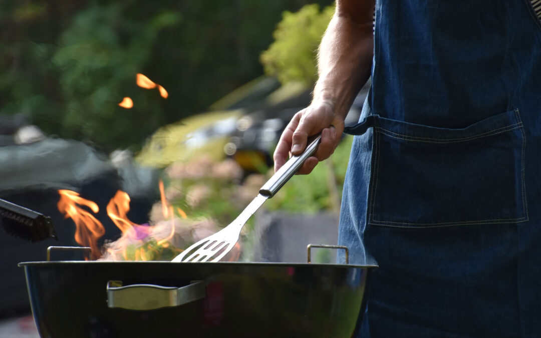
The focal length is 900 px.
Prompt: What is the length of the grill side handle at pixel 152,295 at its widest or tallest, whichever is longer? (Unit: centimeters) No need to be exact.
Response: Around 13cm, longest side.

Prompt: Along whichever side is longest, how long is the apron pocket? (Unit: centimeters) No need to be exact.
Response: Somewhere around 25cm.

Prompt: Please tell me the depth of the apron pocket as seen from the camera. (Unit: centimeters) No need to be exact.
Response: Roughly 148cm from the viewpoint.

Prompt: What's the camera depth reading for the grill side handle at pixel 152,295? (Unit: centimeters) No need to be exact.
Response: 120cm, roughly.

